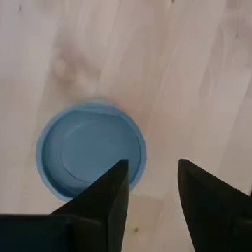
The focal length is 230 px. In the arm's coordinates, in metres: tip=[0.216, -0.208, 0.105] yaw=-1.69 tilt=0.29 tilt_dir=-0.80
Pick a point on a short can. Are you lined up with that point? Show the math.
Short can: at (92, 151)
Going straight down, the gripper lands at: (119, 133)
Offset right in the image ≈ -0.028 m
Offset up in the image ≈ -0.017 m
Image right, in the arm's axes = (cos(yaw), sin(yaw)) = (cos(-1.69), sin(-1.69)) = (-0.119, -0.993)
Image up, in the arm's axes = (-sin(yaw), cos(yaw)) = (0.993, -0.119)
Move = offset right × image right + offset up × image up = -0.028 × (-0.119, -0.993) + (-0.017) × (0.993, -0.119) = (-0.014, 0.030) m
Target = tip + move = (0.216, -0.208) + (-0.014, 0.030) = (0.202, -0.178) m
Distance to move = √((-0.014)² + 0.030²) = 0.033 m
Lined up (within 0.02 m)? 0.033 ≥ 0.02, so no
